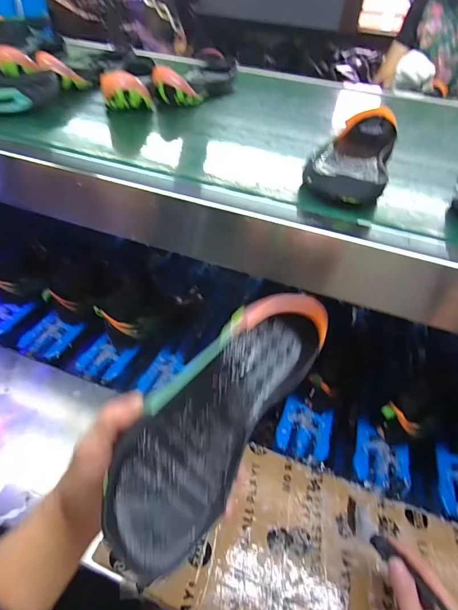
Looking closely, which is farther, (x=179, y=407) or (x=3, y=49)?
(x=3, y=49)

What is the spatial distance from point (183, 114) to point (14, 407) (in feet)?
1.984

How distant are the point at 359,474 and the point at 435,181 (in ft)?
1.558

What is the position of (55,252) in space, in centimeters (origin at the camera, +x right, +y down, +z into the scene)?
(-40.6, -12.2, 84.3)

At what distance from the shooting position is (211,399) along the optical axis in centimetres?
31.6

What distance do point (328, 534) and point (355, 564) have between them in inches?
1.81

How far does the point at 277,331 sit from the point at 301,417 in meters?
0.393

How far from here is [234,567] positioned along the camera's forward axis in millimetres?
474

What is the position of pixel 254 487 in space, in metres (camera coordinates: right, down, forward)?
(0.039, 0.278, 0.546)

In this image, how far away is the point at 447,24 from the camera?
43.64 inches

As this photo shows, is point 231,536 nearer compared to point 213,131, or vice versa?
point 231,536

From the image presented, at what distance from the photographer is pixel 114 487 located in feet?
0.862

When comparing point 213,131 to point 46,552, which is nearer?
point 46,552

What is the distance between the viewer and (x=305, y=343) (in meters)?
0.345

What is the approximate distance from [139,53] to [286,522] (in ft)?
3.174

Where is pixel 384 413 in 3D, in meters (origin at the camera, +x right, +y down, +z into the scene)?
(0.258, 0.180, 0.598)

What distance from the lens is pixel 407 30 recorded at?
1235 mm

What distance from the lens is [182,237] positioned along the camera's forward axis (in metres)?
0.946

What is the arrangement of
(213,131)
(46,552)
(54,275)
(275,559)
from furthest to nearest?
(54,275)
(213,131)
(275,559)
(46,552)

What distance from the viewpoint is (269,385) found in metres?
0.335

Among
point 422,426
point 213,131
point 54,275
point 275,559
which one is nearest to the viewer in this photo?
point 275,559

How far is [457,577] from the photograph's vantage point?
0.489 meters

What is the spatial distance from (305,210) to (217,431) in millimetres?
250
